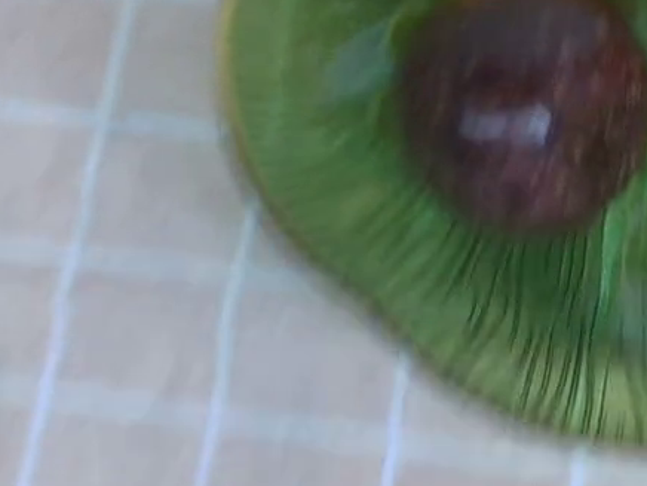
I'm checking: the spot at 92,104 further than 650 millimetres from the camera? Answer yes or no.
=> No.
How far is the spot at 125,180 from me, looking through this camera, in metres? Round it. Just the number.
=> 0.39
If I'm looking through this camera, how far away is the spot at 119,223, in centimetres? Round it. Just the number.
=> 39
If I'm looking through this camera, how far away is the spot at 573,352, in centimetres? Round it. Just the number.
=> 32
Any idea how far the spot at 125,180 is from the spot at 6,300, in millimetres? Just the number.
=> 46
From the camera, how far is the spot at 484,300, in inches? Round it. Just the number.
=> 13
